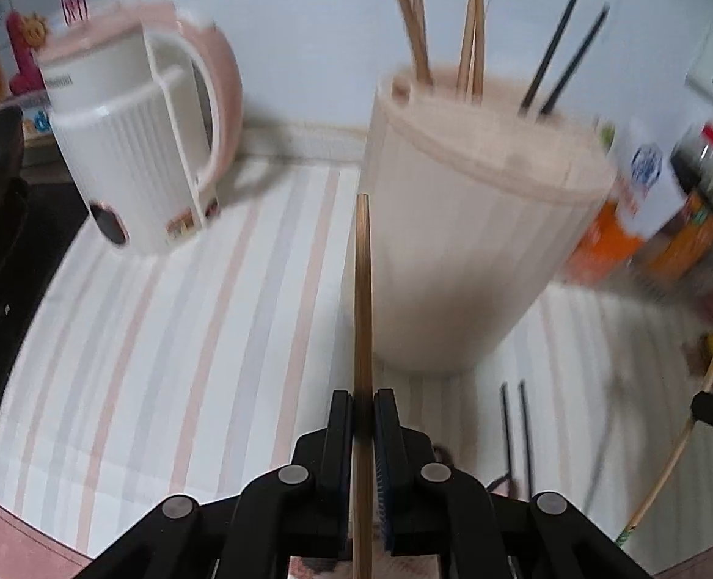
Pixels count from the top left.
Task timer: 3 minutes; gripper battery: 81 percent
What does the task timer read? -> The task timer reads 3 minutes.
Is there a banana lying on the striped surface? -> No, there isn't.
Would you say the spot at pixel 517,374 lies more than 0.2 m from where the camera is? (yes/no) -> Yes.
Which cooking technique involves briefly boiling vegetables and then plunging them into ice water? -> That technique is called blanching.
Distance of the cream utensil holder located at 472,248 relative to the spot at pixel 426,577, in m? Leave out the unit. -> 0.227
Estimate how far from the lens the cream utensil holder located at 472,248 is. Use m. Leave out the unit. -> 0.176
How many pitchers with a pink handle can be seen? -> There is one pitcher with a pink handle.
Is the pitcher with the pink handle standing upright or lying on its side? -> Standing upright.
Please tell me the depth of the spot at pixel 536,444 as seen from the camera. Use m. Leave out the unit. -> 0.273
